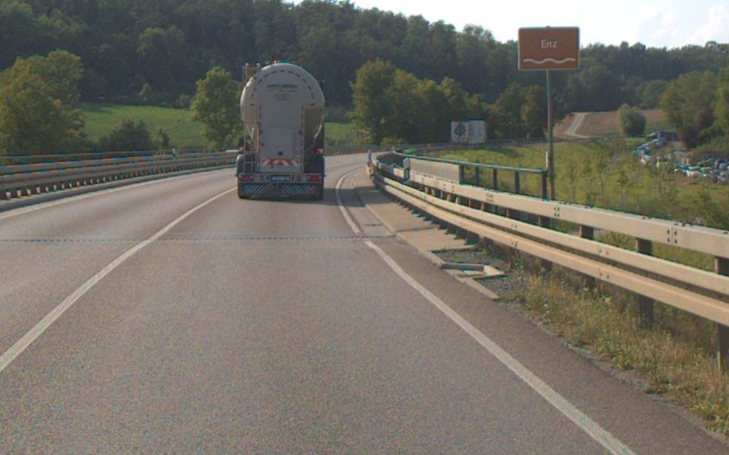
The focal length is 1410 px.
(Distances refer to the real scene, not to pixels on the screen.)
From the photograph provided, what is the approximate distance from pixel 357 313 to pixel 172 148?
58.2 meters

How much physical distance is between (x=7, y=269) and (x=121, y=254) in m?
2.56

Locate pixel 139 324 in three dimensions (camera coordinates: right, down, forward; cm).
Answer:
(-189, 78, 1174)

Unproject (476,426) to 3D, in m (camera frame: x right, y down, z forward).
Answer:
(0.60, 1.03, 7.82)

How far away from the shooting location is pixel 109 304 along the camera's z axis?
42.8ft

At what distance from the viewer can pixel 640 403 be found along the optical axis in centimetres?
873

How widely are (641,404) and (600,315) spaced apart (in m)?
2.97

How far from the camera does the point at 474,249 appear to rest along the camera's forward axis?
20248 millimetres

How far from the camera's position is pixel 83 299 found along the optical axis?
1346cm

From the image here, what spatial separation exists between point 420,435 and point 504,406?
103 cm

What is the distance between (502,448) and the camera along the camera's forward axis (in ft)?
24.1

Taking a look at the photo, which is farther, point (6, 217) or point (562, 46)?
point (6, 217)

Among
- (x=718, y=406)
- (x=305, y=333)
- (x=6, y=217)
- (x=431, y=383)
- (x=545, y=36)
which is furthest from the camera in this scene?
(x=6, y=217)

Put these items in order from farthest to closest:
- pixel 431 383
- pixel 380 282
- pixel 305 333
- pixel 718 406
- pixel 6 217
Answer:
pixel 6 217, pixel 380 282, pixel 305 333, pixel 431 383, pixel 718 406

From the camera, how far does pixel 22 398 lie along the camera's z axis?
324 inches

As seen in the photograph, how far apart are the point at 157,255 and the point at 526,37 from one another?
638 centimetres

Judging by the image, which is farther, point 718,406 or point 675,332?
point 675,332

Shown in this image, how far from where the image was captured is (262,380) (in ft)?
30.3

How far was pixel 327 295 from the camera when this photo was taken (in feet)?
47.0

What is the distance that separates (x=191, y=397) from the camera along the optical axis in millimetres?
8494

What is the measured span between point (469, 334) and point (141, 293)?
12.9ft

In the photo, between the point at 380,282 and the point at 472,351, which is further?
the point at 380,282

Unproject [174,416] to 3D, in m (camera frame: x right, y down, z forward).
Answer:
(-1.06, 1.01, 7.91)
